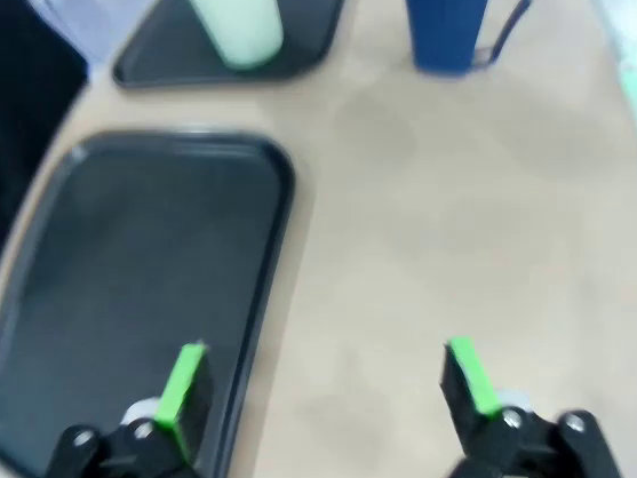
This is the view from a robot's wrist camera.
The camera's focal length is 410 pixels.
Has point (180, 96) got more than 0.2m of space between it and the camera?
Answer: yep
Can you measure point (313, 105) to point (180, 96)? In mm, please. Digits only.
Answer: 145
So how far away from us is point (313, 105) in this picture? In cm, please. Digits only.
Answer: 35.4
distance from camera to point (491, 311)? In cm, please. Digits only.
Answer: 25.8
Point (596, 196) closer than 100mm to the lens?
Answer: nope
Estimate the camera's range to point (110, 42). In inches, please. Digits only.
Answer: 77.5
